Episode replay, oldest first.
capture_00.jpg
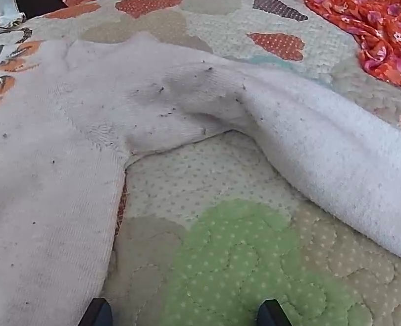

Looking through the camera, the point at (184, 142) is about 7.2 inches away.
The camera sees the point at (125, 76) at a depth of 8.1 inches.
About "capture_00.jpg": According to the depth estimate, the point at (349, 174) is 5.8 inches from the camera.
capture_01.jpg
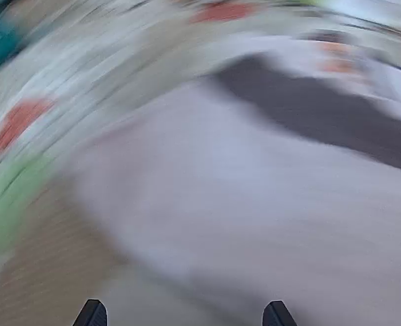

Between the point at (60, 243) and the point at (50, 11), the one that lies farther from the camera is the point at (50, 11).
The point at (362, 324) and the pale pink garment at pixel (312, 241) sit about 2.3 inches from each other.
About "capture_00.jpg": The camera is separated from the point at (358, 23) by 12.8 inches.
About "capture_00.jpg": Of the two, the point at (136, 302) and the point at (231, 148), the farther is the point at (231, 148).
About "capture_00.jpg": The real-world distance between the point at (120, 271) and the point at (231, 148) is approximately 3.9 inches.
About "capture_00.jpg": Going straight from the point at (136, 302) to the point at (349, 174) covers 4.8 inches.
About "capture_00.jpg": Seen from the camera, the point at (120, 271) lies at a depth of 4.8 inches.
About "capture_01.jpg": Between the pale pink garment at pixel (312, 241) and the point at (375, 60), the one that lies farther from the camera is the point at (375, 60).
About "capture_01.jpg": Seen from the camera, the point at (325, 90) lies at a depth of 9.5 inches.
